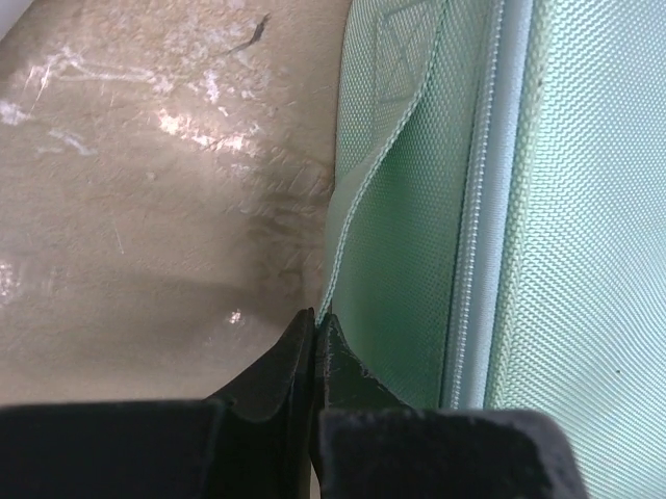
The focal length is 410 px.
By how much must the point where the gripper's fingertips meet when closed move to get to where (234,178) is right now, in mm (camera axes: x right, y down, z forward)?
(-31, -52, 3)

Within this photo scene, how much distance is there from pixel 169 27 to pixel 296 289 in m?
0.106

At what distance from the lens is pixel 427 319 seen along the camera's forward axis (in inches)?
4.77

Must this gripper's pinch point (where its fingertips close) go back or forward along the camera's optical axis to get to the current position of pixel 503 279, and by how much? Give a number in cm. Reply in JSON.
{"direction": "back", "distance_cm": 4.0}

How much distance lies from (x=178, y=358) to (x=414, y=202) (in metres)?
0.108

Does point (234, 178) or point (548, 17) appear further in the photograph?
point (234, 178)

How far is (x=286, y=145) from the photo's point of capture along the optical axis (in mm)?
157

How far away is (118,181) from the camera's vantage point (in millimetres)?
134

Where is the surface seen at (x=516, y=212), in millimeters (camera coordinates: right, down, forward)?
(46, -10, 105)

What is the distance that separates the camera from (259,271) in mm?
164

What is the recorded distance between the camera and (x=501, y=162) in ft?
0.336

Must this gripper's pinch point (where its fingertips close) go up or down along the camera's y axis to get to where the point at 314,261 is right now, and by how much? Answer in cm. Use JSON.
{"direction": "up", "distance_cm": 2.1}

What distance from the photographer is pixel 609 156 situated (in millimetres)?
113

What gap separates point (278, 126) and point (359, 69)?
1.44 inches

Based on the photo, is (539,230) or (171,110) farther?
(171,110)

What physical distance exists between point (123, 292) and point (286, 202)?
68 millimetres

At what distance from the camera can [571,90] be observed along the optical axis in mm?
104

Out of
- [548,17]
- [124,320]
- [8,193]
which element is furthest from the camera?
[124,320]

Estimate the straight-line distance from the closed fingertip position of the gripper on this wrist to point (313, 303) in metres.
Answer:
0.032

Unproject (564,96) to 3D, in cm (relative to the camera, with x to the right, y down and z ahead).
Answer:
(5.8, -4.0, 10.3)

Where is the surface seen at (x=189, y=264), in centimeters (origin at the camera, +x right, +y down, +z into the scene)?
(-5.6, 0.4, 15.1)

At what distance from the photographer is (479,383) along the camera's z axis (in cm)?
11.2

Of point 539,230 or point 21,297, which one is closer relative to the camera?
point 539,230

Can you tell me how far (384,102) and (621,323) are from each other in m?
0.105

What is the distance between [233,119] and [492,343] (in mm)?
115

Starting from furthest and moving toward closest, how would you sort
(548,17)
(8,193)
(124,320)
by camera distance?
(124,320), (8,193), (548,17)

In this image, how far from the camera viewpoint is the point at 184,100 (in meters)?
0.137
